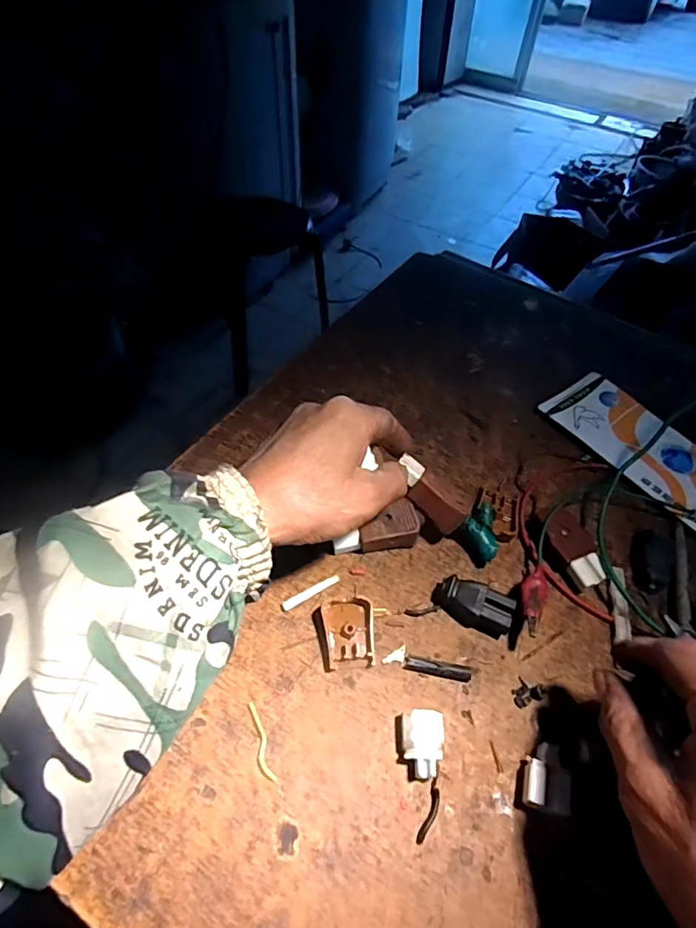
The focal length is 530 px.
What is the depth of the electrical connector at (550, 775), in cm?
27.8
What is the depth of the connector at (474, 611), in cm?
33.4
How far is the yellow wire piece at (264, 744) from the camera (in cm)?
28.1
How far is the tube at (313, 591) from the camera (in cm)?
33.7
